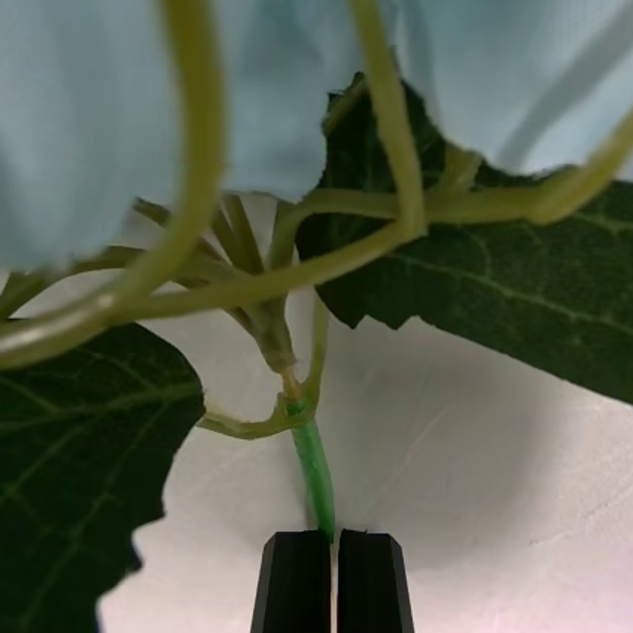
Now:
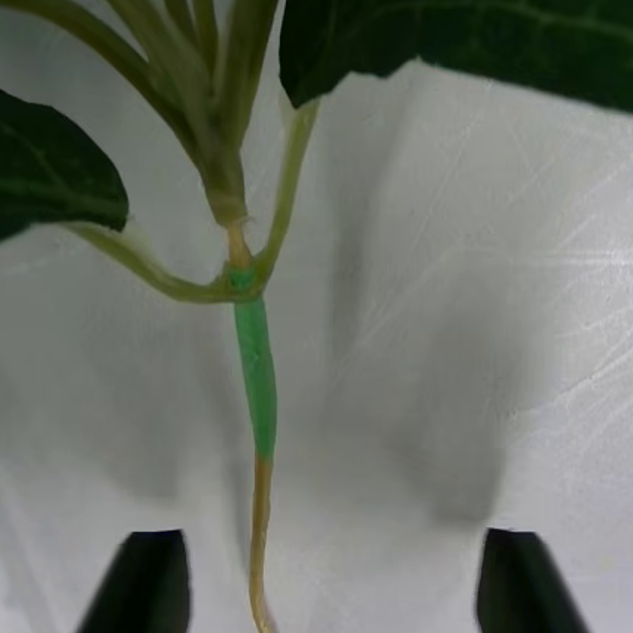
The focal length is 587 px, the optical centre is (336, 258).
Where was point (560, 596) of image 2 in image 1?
on the gripper
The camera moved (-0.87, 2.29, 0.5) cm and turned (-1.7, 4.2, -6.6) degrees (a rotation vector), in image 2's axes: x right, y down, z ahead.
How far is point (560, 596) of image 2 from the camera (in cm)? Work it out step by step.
Same point in image 1: it moves with the camera, so can't triangulate
Estimated depth ≈ 8.8 cm
